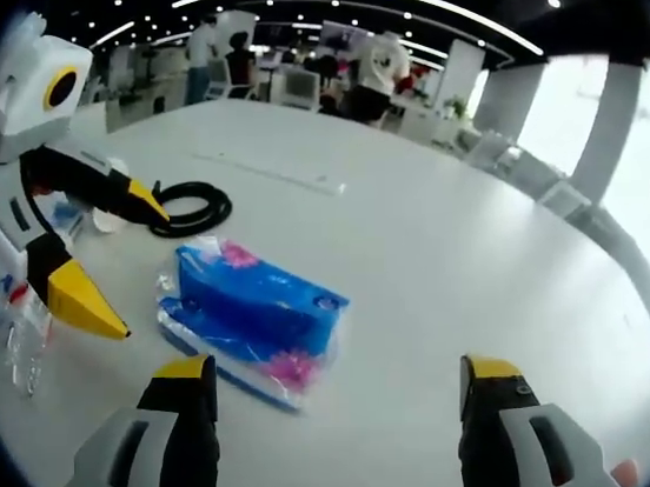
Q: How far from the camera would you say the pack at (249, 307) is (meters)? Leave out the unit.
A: 0.157
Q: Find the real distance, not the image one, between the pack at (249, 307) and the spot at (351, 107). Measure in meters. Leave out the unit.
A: 2.596
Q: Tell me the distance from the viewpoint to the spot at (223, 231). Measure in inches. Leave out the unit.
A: 10.3
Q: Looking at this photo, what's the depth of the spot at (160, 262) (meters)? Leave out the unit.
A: 0.208
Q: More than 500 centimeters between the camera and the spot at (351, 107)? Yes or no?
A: no
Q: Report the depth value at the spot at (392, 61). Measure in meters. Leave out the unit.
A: 1.860
